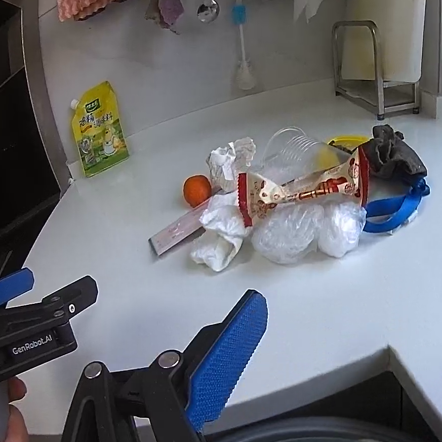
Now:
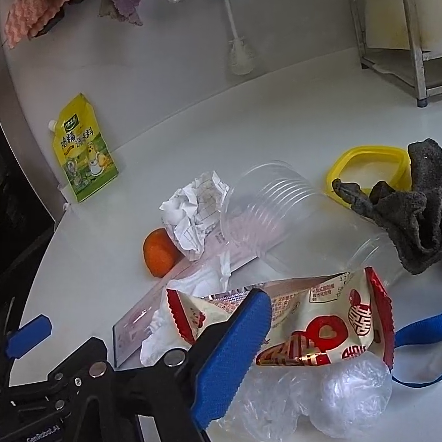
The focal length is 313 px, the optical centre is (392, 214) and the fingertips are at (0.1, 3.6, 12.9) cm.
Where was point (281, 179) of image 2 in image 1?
[302, 137]
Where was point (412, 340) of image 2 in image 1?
[375, 210]
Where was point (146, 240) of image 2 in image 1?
[187, 180]
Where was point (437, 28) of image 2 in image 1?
[395, 64]
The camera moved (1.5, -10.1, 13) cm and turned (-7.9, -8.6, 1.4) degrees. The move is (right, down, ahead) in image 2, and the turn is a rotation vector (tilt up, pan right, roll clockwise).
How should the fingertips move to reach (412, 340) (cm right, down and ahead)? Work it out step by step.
In image 1: (375, 210)
Lens distortion: small
Without the rotation = (375, 210) rotated by (7.9, 8.6, -1.4) degrees = (422, 166)
Disparity in y = 166 − 340 = -174 px
Pixels from centre = 166 − 214 = -48 px
Depth = (focal length × move down − pixels from centre × move ahead) ÷ disparity = (313 × (-10.1) − (-48) × 13) ÷ (-174) = (-3161.3 − (-624)) ÷ (-174) = -2537.3 ÷ (-174) = 14.6 cm
Right of the camera ≈ 1.0 cm
Down from the camera ≈ 6.3 cm
Offset = (right, down, depth) − fingertips = (1.0, 6.3, 14.6) − (0.1, 3.6, 12.9) = (0.9, 2.7, 1.7) cm
If I closed now, would that point be between the fingertips? no
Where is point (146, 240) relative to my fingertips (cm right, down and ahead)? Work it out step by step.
In image 1: (187, 180)
Lens distortion: too large to triangulate
Depth ≈ 20.6 cm
Right of the camera ≈ -21.2 cm
Down from the camera ≈ 2.3 cm
Offset = (right, down, depth) − fingertips = (-21.2, 2.3, 20.6) − (0.1, 3.6, 12.9) = (-21.3, -1.3, 7.7) cm
If I closed now, would that point be between the fingertips? no
